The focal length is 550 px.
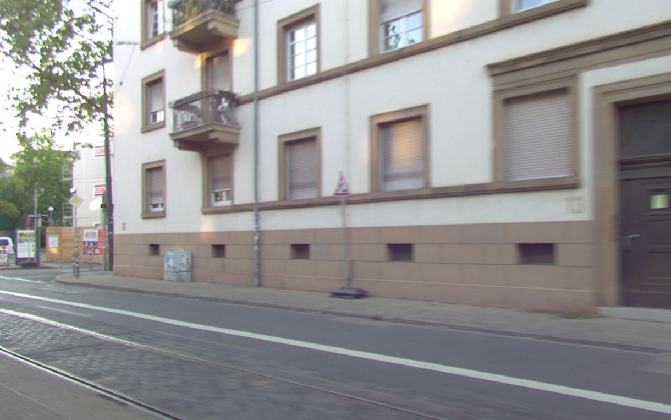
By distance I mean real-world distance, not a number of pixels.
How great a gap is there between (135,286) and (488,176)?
12.7m

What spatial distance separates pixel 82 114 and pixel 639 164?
3063 cm

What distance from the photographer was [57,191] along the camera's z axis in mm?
72962

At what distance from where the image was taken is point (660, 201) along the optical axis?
8.95 metres

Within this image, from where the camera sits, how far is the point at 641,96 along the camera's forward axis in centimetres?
907

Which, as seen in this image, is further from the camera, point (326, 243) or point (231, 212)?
point (231, 212)

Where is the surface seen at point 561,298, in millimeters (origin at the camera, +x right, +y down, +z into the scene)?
(4154, 1561, 9747)

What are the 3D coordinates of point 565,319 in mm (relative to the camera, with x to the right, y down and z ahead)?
(3911, 1806, 9010)

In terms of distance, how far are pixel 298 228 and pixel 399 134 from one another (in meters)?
3.98

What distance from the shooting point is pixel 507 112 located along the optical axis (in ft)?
35.8

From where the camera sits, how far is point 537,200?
401 inches

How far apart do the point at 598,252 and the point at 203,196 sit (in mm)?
12887

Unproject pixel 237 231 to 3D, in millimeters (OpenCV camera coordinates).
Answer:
(-2988, 655, 17112)

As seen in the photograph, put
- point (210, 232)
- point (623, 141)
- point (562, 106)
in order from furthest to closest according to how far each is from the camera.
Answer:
1. point (210, 232)
2. point (562, 106)
3. point (623, 141)

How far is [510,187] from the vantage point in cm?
1053

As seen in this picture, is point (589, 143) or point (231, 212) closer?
point (589, 143)

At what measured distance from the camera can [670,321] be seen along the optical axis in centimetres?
841

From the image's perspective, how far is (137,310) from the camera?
12.4m

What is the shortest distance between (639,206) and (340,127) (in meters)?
7.34

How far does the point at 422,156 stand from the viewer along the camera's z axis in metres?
12.4

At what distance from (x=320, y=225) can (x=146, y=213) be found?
9.72 metres

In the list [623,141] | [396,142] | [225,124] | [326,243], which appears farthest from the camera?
[225,124]

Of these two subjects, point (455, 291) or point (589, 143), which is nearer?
point (589, 143)
